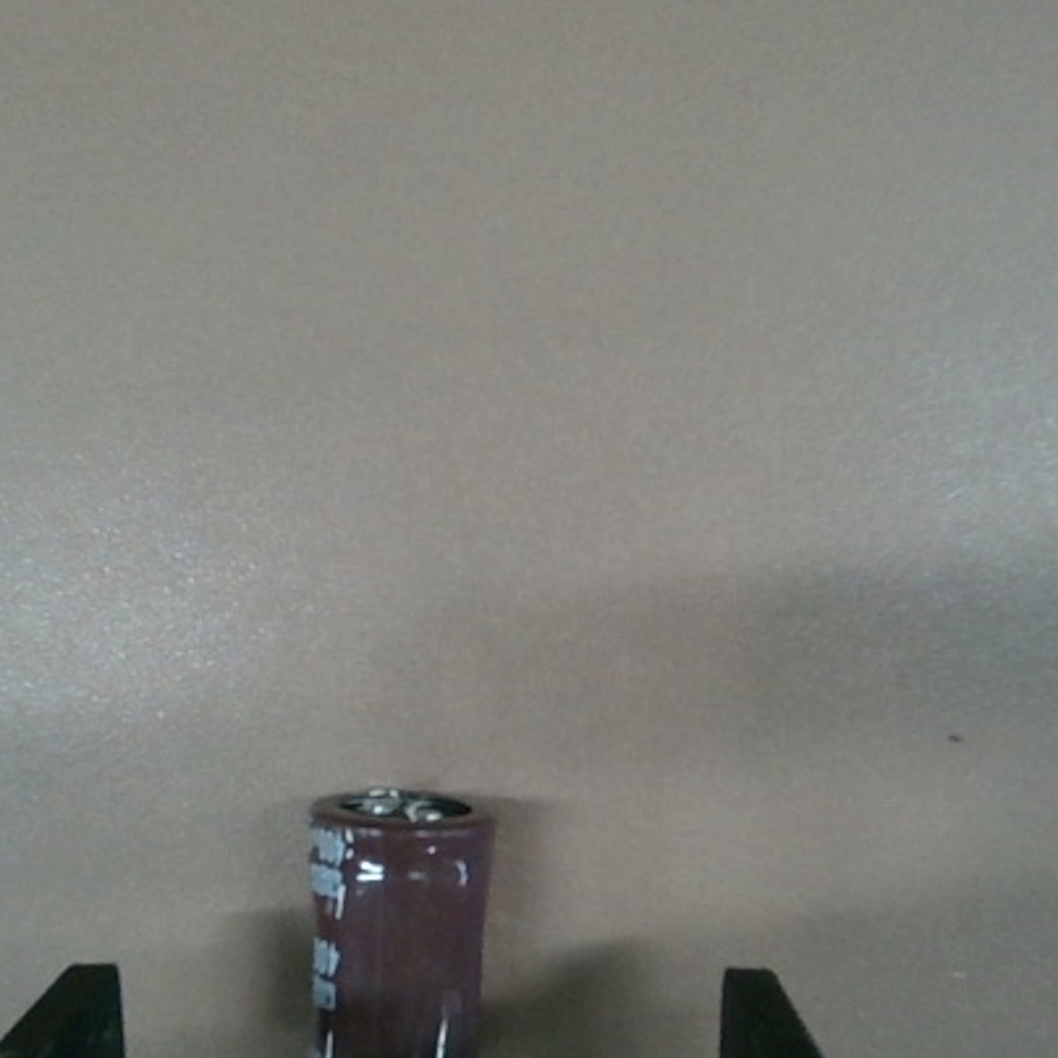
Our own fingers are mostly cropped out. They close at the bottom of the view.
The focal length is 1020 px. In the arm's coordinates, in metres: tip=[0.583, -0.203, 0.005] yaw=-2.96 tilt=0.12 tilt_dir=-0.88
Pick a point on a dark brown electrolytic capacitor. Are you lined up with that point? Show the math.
Dark brown electrolytic capacitor: at (394, 1009)
Where the gripper would land: (421, 1023)
Gap right in the image ~ -0.002 m
Gap up in the image ~ 0.008 m
Image right, in the arm's axes = (cos(yaw), sin(yaw)) = (cos(-2.96), sin(-2.96)) = (-0.984, -0.181)
Image up, in the arm's axes = (-sin(yaw), cos(yaw)) = (0.181, -0.984)
Move = gap right * image right + gap up * image up = -0.002 * (-0.984, -0.181) + 0.008 * (0.181, -0.984) = (0.003, -0.008) m
Goal = tip + move = (0.583, -0.203) + (0.003, -0.008) = (0.586, -0.211) m
Distance to move = sqrt(0.003**2 + (-0.008)**2) = 0.009 m
Lined up (within 0.02 m)? 0.009 < 0.02, so yes
